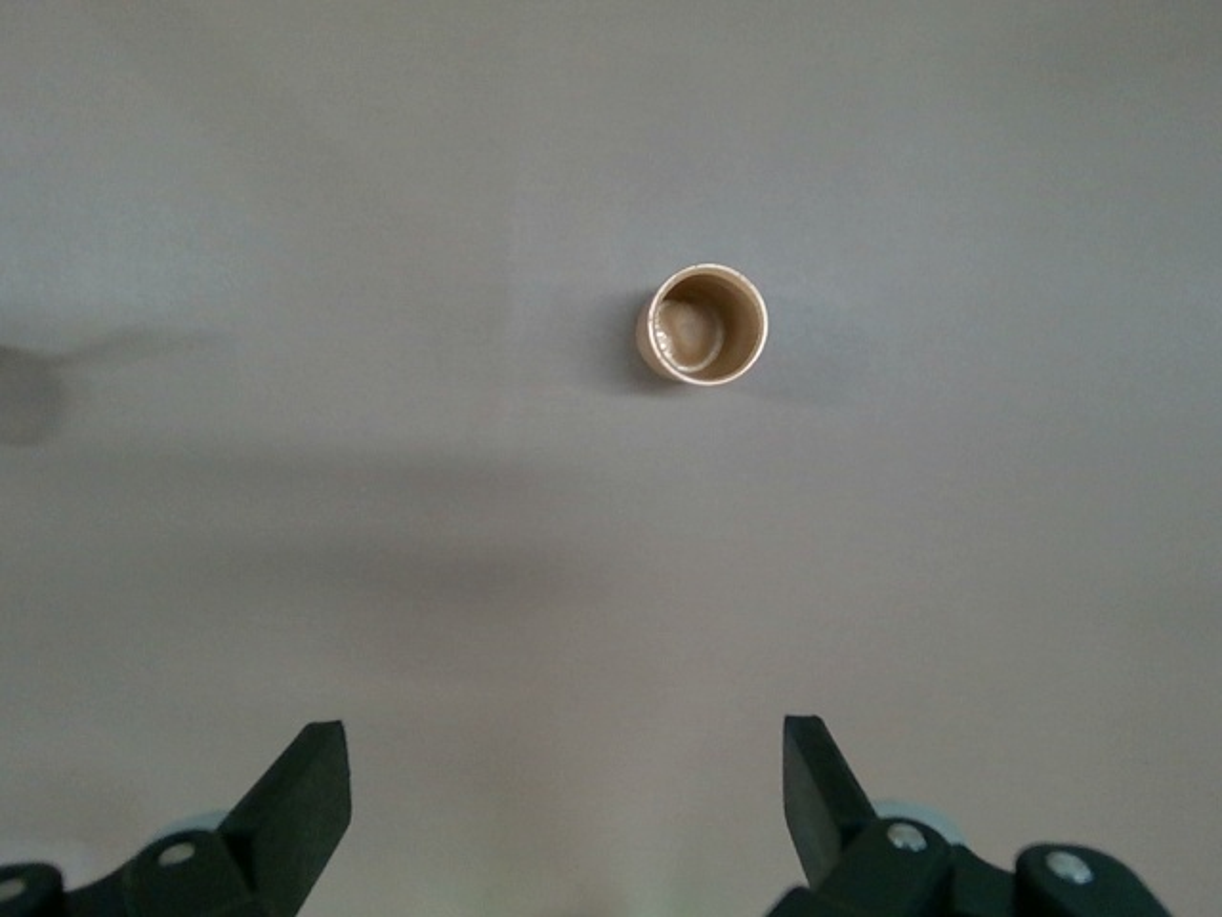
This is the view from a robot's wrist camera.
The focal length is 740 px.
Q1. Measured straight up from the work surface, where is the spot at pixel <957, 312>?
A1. 0.0 cm

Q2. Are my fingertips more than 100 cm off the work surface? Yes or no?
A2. No

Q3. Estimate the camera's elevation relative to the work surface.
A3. 62.2 cm

